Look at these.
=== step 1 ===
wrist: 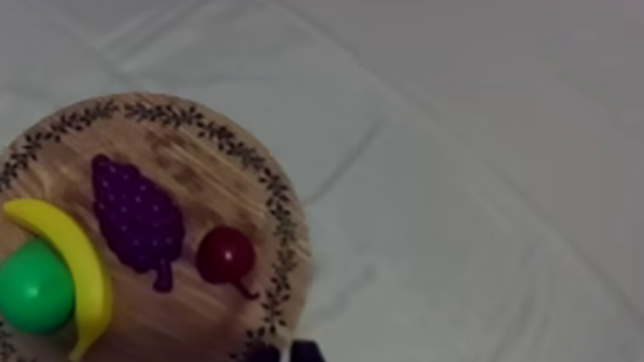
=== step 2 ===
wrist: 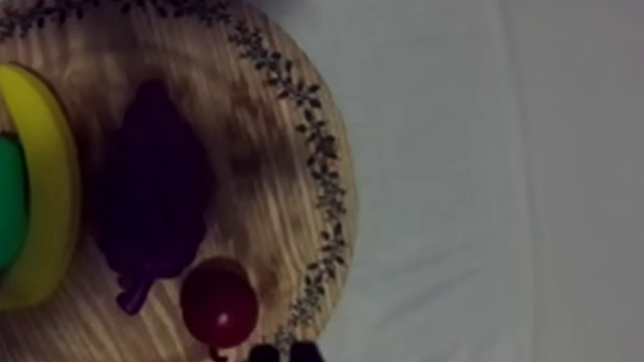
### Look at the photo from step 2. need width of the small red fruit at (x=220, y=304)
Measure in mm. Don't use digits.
forty-six millimetres

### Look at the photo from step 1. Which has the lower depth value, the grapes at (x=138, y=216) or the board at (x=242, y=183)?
the grapes

